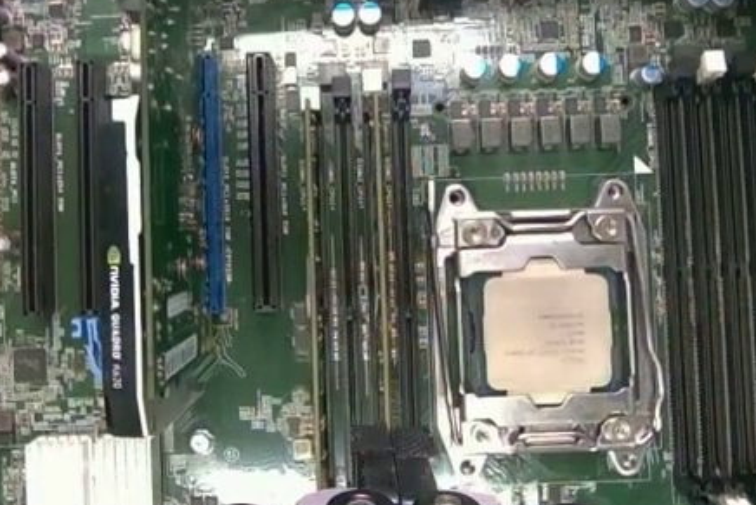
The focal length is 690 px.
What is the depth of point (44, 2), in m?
0.25
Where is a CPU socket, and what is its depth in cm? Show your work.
Location: (545, 349)
Edge pixels: (544, 210), (549, 449)
Size in pixels = sqrt((549 - 544)^2 + (449 - 210)^2) = 239 px
Physical size ≈ 8.3 cm
Depth = focal length * physical size / size in pixels = 690 * 8.3 / 239 = 24.0 cm
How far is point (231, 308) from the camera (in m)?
0.25
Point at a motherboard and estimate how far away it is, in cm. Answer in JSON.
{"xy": [448, 184], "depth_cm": 24.5}
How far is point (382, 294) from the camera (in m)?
0.24
